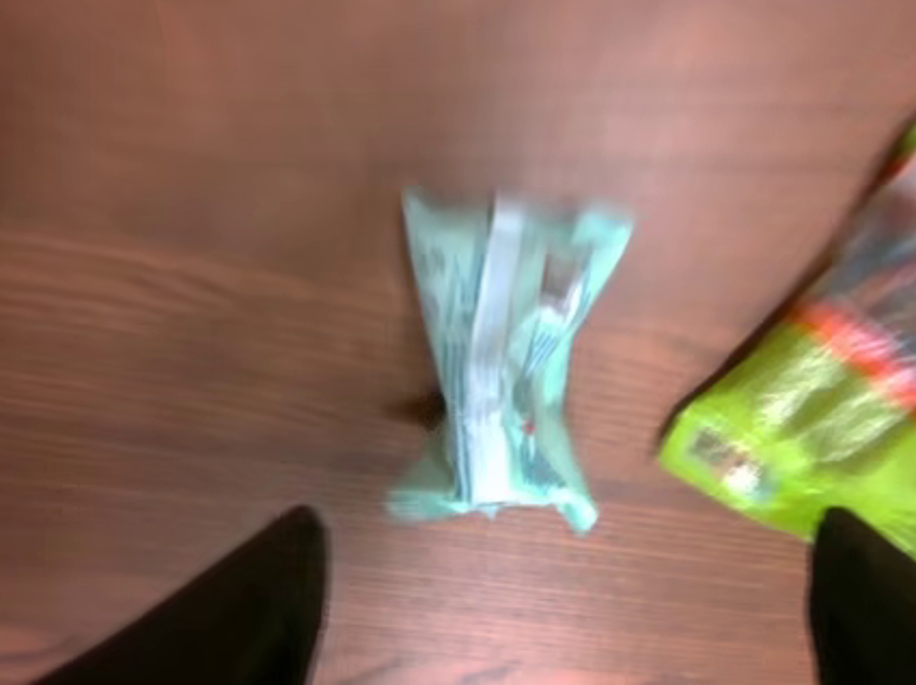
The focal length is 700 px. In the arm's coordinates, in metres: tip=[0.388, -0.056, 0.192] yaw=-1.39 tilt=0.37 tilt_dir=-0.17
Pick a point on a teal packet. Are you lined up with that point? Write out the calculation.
Teal packet: at (503, 350)
Going straight down, the gripper lands at: (497, 342)
Gap right in the image: about 0.003 m
Gap up in the image: about -0.003 m
Image right, in the arm's axes = (cos(yaw), sin(yaw)) = (cos(-1.39), sin(-1.39)) = (0.180, -0.984)
Image up, in the arm's axes = (-sin(yaw), cos(yaw)) = (0.984, 0.180)
Move = gap right * image right + gap up * image up = 0.003 * (0.180, -0.984) + (-0.003) * (0.984, 0.180) = (-0.002, -0.003) m
Target = tip + move = (0.388, -0.056) + (-0.002, -0.003) = (0.386, -0.059) m
Length of the move = sqrt((-0.002)^2 + (-0.003)^2) = 0.004 m
Lined up (within 0.02 m)? 0.004 < 0.02, so yes
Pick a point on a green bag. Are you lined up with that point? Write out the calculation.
Green bag: at (901, 360)
Going straight down, the gripper lands at: (497, 342)
Gap right in the image: about 0.159 m
Gap up in the image: about -0.009 m
Image right, in the arm's axes = (cos(yaw), sin(yaw)) = (cos(-1.39), sin(-1.39)) = (0.180, -0.984)
Image up, in the arm's axes = (-sin(yaw), cos(yaw)) = (0.984, 0.180)
Move = gap right * image right + gap up * image up = 0.159 * (0.180, -0.984) + (-0.009) * (0.984, 0.180) = (0.020, -0.158) m
Target = tip + move = (0.388, -0.056) + (0.020, -0.158) = (0.408, -0.214) m
Length of the move = sqrt(0.020^2 + (-0.158)^2) = 0.159 m
Lined up (within 0.02 m)? 0.159 >= 0.02, so no
